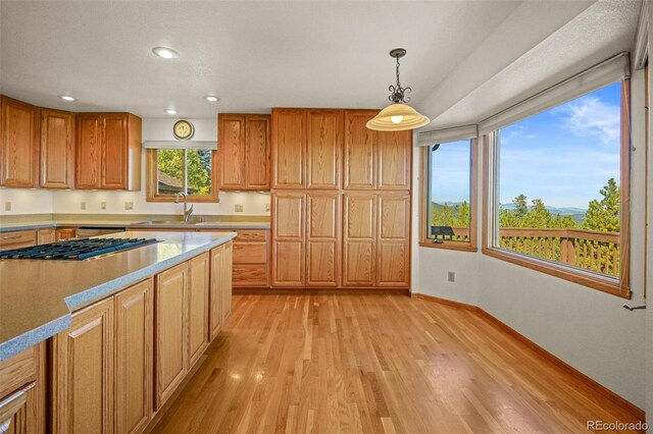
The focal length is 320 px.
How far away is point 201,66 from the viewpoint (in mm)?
3010

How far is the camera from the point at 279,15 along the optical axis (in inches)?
86.4

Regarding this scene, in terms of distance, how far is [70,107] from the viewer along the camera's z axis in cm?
429

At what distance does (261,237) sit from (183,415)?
2.64m

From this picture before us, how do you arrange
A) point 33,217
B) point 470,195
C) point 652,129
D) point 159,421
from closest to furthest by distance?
point 652,129, point 159,421, point 470,195, point 33,217

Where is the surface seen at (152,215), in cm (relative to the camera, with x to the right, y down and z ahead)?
(-268, -2, 490)

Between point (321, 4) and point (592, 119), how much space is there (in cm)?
211

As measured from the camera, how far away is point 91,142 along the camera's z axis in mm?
4520

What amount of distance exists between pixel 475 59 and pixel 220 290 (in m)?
2.86

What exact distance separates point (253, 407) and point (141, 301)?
3.05ft

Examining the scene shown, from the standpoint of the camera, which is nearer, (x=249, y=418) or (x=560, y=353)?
(x=249, y=418)

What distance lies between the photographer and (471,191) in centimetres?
374

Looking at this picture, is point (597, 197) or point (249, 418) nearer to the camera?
point (249, 418)

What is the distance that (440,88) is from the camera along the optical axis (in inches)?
131

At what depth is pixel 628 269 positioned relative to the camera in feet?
6.24

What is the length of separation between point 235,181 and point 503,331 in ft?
12.2

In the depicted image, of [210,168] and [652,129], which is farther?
[210,168]

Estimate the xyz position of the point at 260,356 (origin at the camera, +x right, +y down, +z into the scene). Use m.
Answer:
(-0.51, 1.08, 2.47)

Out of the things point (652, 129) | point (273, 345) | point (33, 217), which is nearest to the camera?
point (652, 129)

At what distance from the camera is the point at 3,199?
4.20 m

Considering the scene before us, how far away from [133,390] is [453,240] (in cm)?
353

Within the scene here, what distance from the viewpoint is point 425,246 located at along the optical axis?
13.5 ft

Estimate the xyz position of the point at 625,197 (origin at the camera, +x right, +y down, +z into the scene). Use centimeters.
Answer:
(187, -12, 198)
